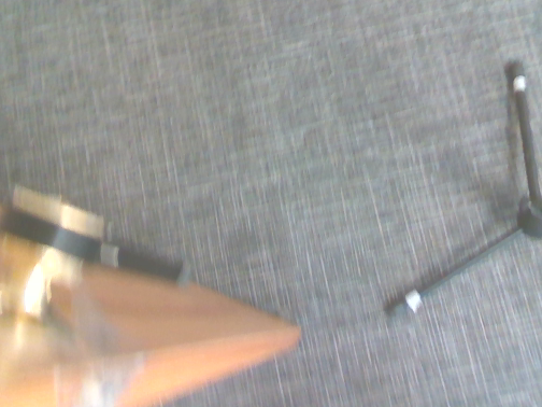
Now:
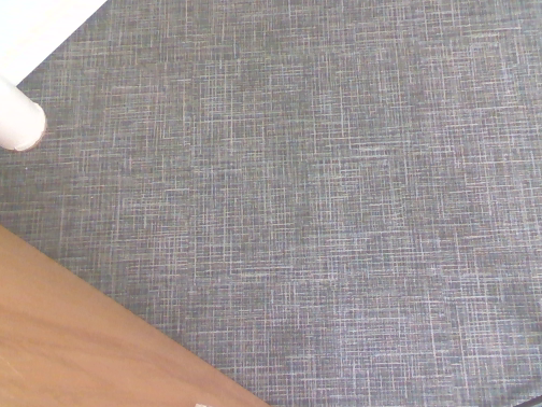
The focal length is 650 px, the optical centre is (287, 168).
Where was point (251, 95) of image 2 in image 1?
[169, 12]
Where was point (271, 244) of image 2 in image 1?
[212, 155]
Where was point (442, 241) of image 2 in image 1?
[374, 122]
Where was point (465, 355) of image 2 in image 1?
[409, 225]
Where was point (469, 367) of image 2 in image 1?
[414, 235]
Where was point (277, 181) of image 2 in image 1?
[209, 93]
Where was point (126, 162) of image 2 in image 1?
[58, 100]
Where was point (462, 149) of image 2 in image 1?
[383, 28]
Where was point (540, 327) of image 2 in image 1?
[476, 186]
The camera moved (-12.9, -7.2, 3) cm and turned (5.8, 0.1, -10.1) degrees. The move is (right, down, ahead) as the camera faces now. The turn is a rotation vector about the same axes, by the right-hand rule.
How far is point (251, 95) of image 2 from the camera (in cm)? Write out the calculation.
Same point in image 1: (169, 12)
Lens distortion: small
Corrected for the turn = (169, 12) rotated by (-5.8, -0.1, 10.1) degrees = (193, 62)
Disparity in x = 193 - 251 = -58 px
Pixels from centre = 193 - 287 = -94 px
Depth = (focal length * move right - pixels from centre * move ahead) / disparity = (650 * (-12.9) - (-94) * 3) / (-58) = (-8385 - (-282)) / (-58) = -8103 / (-58) = 139.7 cm
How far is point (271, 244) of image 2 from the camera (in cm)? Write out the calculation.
Same point in image 1: (212, 155)
Lens distortion: small
Corrected for the turn = (212, 155) rotated by (-5.8, -0.1, 10.1) degrees = (208, 207)
Disparity in x = 208 - 271 = -63 px
Pixels from centre = 208 - 287 = -79 px
Depth = (focal length * move right - pixels from centre * move ahead) / disparity = (650 * (-12.9) - (-79) * 3) / (-63) = (-8385 - (-237)) / (-63) = -8148 / (-63) = 129.3 cm
